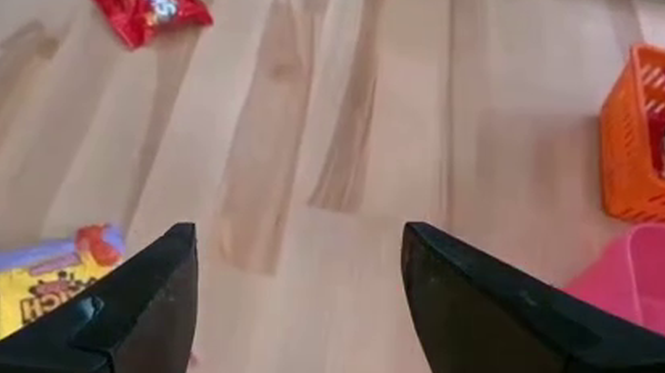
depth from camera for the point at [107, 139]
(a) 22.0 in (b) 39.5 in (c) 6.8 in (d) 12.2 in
(d) 12.2 in
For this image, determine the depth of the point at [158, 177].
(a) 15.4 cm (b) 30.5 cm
(b) 30.5 cm
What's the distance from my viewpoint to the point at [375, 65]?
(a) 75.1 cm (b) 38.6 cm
(b) 38.6 cm
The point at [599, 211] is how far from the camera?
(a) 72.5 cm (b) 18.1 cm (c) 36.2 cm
(c) 36.2 cm
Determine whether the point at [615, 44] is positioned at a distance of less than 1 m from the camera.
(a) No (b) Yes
(b) Yes
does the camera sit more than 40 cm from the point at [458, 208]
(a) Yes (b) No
(b) No
